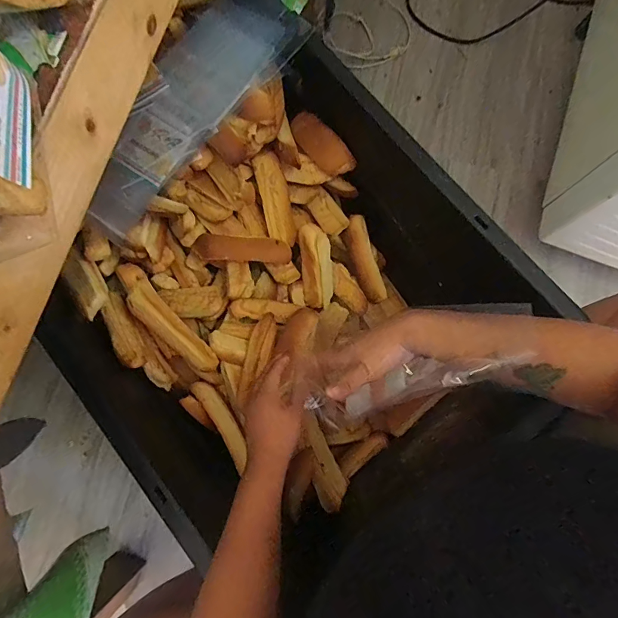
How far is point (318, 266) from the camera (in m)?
0.629
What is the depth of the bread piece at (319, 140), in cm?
60.4
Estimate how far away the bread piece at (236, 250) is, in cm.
59.1
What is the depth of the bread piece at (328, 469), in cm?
58.8
